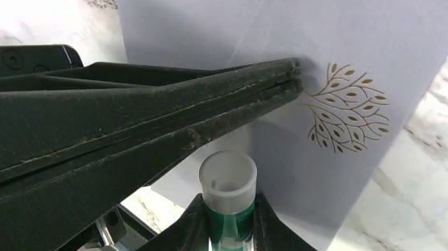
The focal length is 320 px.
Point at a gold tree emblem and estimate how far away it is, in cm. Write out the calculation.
Pixel: (344, 109)
Opposite edges: (319, 92), (380, 137)
Apparent span = √((380 - 319)² + (137 - 92)²) = 76 px
Actual span ≈ 2.4 cm
Distance = focal length · actual span / apparent span = 320 · 2.4 / 76 = 10.1 cm
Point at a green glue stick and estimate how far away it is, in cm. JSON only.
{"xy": [228, 209], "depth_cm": 10.9}
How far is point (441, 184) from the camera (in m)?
0.098
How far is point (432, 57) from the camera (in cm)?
7.7
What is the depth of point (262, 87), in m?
0.087
